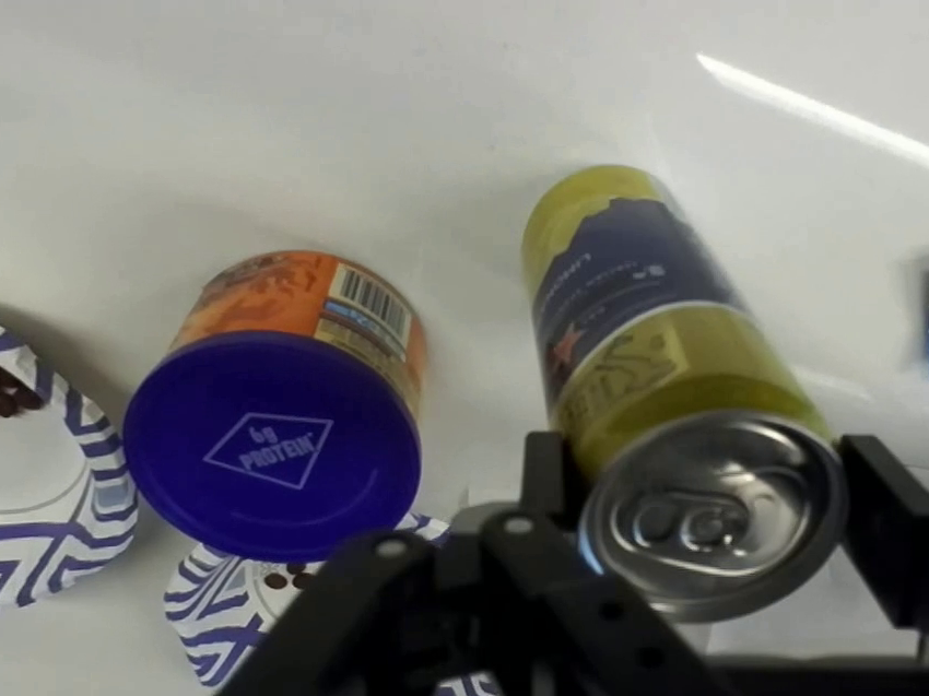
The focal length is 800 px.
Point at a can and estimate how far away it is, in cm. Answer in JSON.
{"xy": [270, 433], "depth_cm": 24.0}
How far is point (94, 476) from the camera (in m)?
0.282
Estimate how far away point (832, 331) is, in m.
0.305
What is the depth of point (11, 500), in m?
0.326
